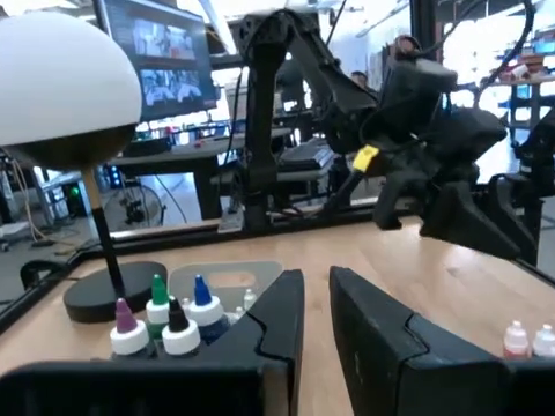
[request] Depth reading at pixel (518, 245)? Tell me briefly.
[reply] The z-distance from the camera to pixel (518, 245) is 0.323 m.
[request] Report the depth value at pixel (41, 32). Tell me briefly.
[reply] The z-distance from the camera to pixel (41, 32) is 0.429 m.
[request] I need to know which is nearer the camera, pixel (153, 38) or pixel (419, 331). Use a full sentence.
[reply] When pixel (153, 38) and pixel (419, 331) are compared by distance to the camera, the closer is pixel (419, 331).
